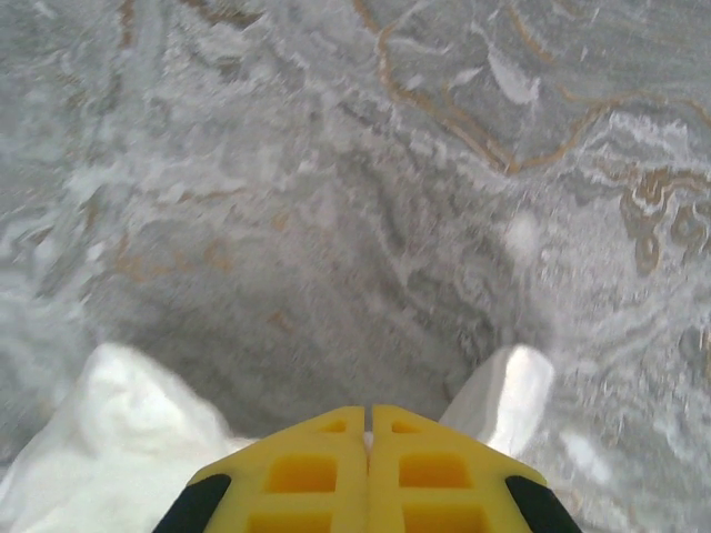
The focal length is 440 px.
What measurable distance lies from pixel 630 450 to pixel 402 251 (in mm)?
144

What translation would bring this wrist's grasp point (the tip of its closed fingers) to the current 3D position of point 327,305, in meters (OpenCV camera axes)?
(-0.017, -0.017, 0.113)

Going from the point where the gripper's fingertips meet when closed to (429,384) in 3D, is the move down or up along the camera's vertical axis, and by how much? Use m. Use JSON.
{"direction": "down", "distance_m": 0.021}

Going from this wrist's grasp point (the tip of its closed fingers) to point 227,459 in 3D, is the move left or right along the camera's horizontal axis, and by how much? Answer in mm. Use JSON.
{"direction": "left", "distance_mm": 22}

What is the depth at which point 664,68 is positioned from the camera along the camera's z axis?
18.5 cm

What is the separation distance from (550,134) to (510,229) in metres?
0.045

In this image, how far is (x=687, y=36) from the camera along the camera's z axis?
183 millimetres

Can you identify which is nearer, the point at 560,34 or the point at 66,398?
the point at 560,34

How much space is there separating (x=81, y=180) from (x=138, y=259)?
0.151 feet

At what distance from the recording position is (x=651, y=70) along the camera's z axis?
7.31 inches

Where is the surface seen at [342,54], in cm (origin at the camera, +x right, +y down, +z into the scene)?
(-0.8, -9.4, 19.3)

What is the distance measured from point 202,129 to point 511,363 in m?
0.177

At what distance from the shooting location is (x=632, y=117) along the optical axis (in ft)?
0.618

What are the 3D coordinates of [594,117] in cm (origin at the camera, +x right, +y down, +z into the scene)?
(10.3, -6.6, 18.9)

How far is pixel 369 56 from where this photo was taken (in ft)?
0.631

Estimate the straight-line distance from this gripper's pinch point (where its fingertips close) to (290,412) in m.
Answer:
0.130

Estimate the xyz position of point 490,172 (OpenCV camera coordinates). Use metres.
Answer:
(0.058, -0.042, 0.195)

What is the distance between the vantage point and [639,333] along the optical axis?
19.8 centimetres

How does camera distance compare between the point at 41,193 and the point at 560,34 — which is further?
the point at 41,193

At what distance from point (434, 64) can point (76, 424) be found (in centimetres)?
23.4

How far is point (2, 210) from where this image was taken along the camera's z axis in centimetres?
21.0

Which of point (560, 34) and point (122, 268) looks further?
point (122, 268)

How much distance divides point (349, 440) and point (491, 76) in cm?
17.3

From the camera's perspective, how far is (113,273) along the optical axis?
211mm

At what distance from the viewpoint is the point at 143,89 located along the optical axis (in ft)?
0.656
